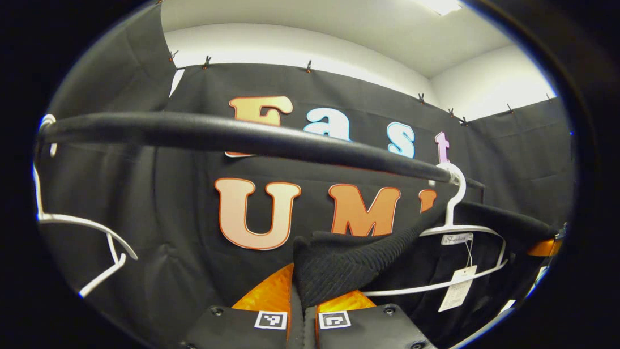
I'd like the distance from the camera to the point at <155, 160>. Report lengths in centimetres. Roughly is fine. 50 cm
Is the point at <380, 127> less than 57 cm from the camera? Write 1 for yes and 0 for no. 0
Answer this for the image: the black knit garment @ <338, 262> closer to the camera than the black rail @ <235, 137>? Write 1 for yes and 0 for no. 0
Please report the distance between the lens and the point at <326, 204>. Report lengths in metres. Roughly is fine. 0.66 m
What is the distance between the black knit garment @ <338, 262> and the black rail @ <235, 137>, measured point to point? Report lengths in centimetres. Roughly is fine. 11 cm
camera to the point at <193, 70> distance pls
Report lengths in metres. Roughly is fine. 0.70 m
